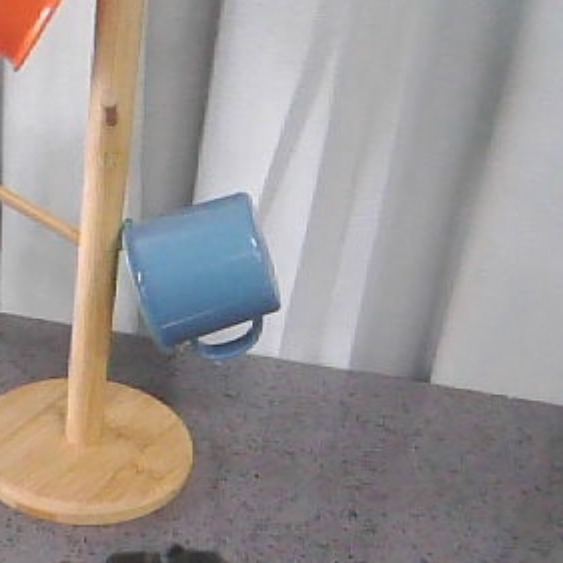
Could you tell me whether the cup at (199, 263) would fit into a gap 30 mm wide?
no
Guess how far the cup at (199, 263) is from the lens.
491 mm
